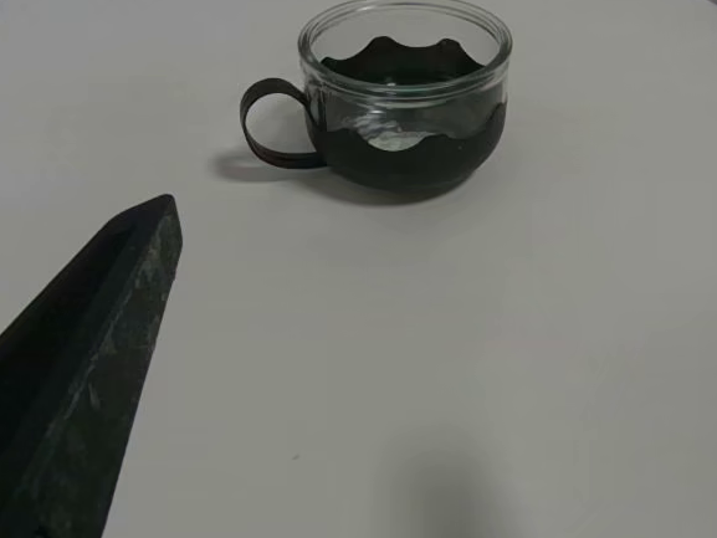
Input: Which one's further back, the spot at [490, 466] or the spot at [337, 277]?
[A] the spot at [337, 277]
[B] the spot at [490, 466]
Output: A
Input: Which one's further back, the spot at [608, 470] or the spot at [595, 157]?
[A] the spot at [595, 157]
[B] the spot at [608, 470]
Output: A
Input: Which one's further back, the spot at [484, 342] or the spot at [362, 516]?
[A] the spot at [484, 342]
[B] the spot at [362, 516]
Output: A
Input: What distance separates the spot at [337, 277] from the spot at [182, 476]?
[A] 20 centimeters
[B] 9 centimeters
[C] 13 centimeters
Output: B
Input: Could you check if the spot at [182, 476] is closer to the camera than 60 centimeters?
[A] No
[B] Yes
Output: B
